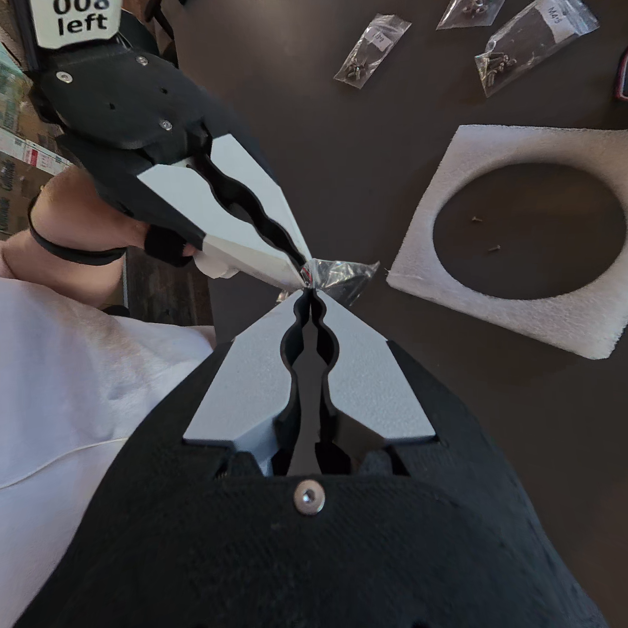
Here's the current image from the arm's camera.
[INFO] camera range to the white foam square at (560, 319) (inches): 5.4
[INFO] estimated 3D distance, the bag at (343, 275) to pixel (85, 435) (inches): 7.4
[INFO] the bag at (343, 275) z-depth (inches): 6.2
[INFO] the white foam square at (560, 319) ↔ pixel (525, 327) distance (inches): 0.6
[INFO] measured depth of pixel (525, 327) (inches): 5.6
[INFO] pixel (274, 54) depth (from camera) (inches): 11.7
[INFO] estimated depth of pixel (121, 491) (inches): 2.2
